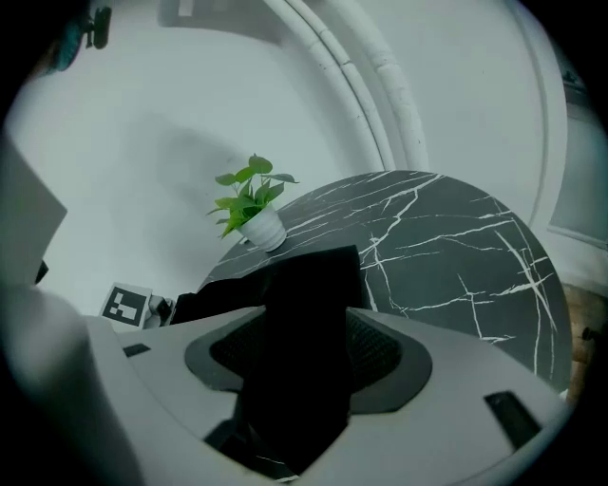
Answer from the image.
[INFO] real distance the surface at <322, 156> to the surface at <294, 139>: 19cm
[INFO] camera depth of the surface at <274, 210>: 33cm
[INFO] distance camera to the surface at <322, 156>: 74cm
